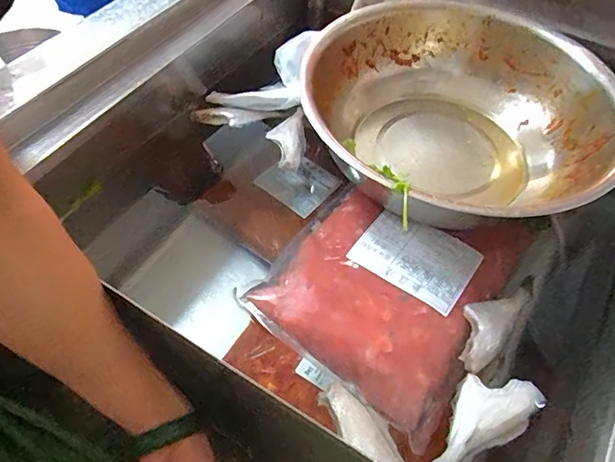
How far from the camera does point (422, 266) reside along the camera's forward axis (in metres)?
0.424

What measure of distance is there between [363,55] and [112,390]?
430 mm

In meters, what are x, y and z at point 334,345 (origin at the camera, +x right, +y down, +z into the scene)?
(0.022, 0.092, 0.376)

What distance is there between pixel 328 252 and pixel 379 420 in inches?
6.09

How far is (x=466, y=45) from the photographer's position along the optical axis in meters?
0.564

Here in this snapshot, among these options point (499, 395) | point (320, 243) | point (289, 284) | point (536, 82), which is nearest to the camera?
point (499, 395)

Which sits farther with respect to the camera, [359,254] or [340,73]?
[340,73]

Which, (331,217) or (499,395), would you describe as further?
(331,217)

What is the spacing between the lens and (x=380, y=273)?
0.424 m

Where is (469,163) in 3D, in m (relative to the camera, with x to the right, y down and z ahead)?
(0.186, -0.077, 0.556)

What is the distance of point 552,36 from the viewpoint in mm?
528

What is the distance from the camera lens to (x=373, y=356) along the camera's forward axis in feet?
1.220

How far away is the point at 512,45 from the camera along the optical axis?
1.806 ft

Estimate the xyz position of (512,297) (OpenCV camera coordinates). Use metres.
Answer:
(0.182, 0.060, 0.425)

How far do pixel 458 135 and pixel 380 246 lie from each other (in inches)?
8.08

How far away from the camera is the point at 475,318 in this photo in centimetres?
39.9

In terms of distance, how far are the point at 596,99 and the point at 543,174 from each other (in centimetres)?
9.0

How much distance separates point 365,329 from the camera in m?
0.386

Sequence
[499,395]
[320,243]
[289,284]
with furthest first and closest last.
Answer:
[320,243], [289,284], [499,395]

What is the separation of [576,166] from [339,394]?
328 mm

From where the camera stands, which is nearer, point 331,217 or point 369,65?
point 331,217

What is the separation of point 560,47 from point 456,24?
114 millimetres

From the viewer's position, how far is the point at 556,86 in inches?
20.72
